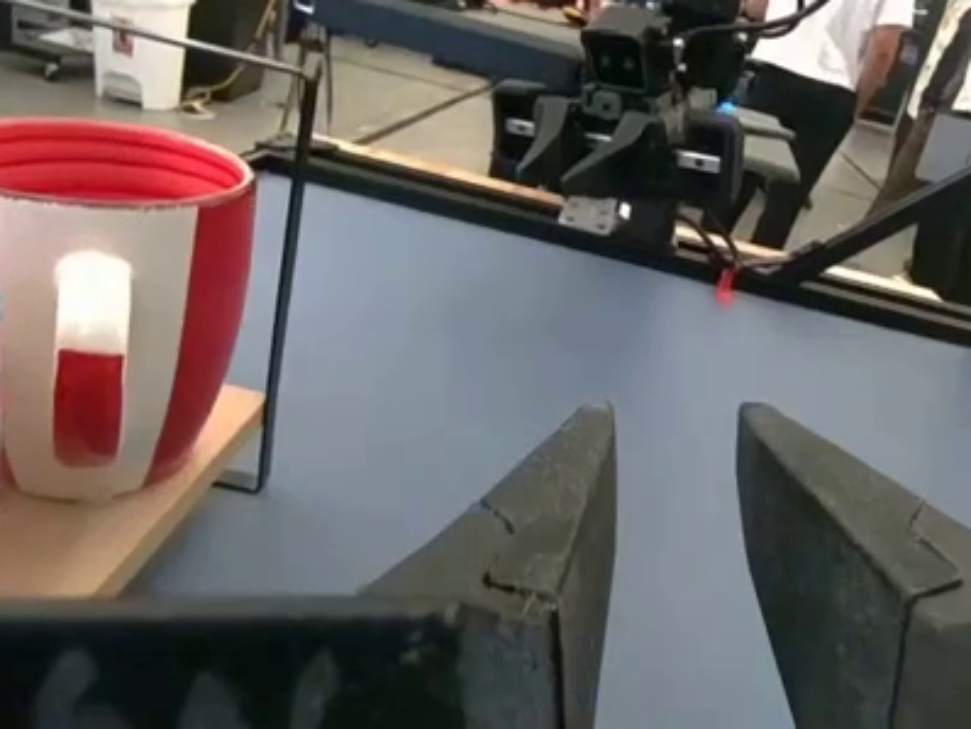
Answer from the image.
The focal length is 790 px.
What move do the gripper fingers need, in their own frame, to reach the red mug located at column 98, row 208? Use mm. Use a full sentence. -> For the tool tip to get to the red mug located at column 98, row 208, move it 142 millimeters to the left, 8 millimeters up and 102 millimeters forward.
